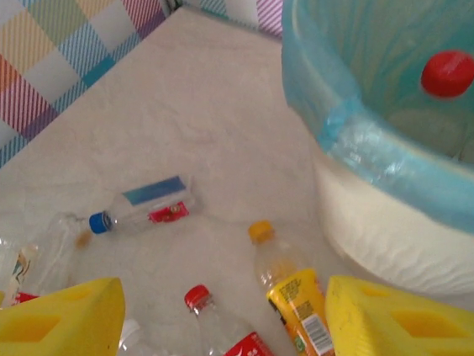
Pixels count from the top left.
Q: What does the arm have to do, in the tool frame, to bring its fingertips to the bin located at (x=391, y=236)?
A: 11.7 centimetres right, 6.8 centimetres down and 11.5 centimetres forward
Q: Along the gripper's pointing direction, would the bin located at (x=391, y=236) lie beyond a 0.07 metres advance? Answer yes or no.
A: Yes
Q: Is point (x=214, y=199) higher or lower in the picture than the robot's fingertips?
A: Higher
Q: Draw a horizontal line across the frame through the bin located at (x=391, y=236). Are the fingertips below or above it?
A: Below
